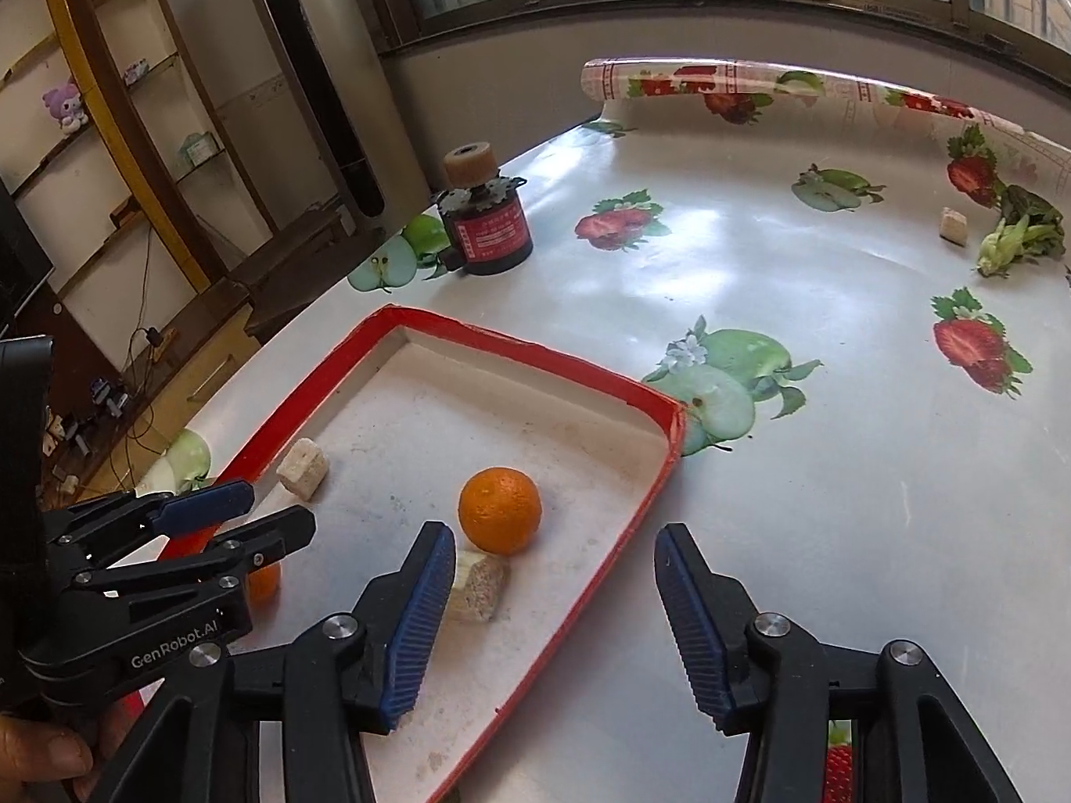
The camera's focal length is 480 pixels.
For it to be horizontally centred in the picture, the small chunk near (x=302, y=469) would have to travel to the right.
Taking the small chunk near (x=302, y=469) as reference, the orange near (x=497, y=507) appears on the right side in the photo.
